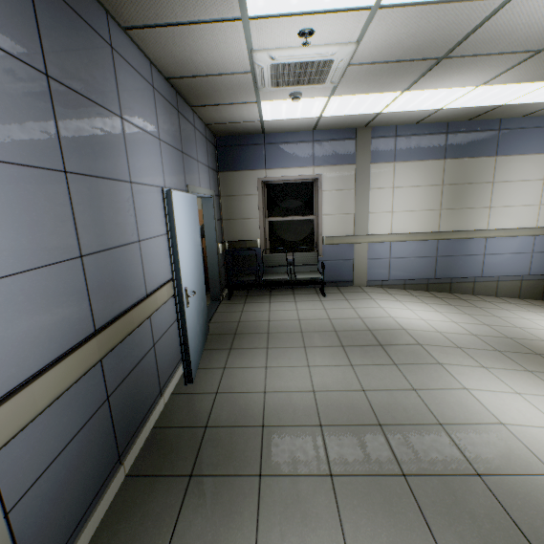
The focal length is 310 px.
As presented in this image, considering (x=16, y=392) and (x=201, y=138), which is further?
(x=201, y=138)

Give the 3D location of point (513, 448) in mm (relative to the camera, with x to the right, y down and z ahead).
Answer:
(1811, 1330, 2335)

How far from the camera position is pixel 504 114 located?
5.90 meters

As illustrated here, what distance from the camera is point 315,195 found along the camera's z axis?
668 centimetres

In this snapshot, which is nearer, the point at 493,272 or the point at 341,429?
the point at 341,429

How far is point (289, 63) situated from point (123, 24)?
1521 mm

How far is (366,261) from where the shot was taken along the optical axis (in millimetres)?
6845

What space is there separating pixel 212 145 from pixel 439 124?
178 inches

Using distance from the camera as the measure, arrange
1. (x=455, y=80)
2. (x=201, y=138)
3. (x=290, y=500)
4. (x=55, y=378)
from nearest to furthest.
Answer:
(x=55, y=378) < (x=290, y=500) < (x=455, y=80) < (x=201, y=138)

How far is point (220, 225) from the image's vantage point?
6.52 meters

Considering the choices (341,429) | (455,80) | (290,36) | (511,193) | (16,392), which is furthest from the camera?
(511,193)

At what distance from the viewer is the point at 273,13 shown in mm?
2397

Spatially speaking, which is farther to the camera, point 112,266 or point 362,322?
point 362,322

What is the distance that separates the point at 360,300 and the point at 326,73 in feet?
12.7

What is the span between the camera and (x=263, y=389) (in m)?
3.16

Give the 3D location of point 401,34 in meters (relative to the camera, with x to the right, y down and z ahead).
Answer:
(1.15, -2.12, 2.84)

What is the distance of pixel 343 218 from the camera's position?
6.69m

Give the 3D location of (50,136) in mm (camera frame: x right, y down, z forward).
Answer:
(-1187, -723, 1607)

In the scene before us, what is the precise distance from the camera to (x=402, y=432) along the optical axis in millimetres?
2523

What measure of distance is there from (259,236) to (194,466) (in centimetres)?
507

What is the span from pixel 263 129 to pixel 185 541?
6112mm

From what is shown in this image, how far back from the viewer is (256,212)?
6673mm

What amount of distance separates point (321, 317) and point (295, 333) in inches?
29.8
